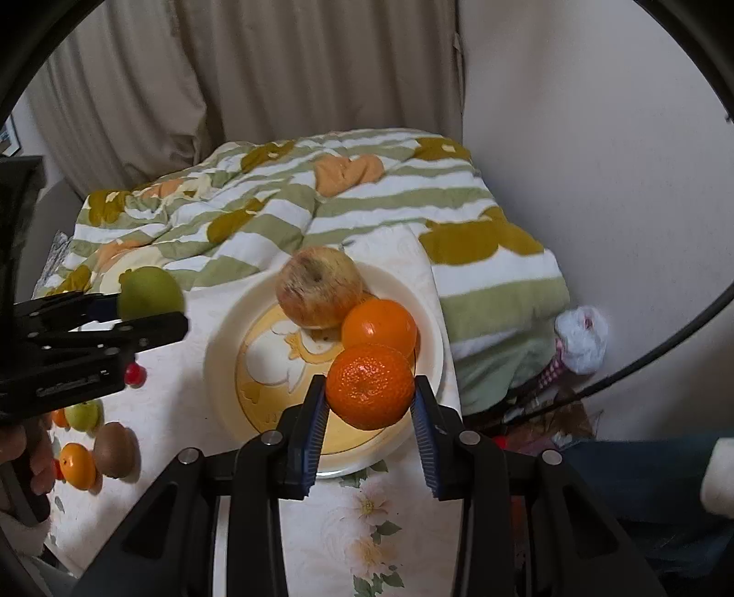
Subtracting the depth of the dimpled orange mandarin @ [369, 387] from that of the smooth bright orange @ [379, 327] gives 10.6 centimeters.
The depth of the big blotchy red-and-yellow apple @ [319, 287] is 21.4 centimeters.
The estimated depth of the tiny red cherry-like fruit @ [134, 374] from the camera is 23.1 centimeters.
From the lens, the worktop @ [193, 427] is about 21.4 centimeters away.
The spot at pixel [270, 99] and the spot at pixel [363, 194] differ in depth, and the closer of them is the spot at pixel [363, 194].
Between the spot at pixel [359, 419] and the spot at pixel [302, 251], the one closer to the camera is the spot at pixel [359, 419].
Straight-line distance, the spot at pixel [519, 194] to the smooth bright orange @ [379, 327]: 83.6 centimeters.
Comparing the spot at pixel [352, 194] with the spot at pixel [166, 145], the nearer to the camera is the spot at pixel [352, 194].
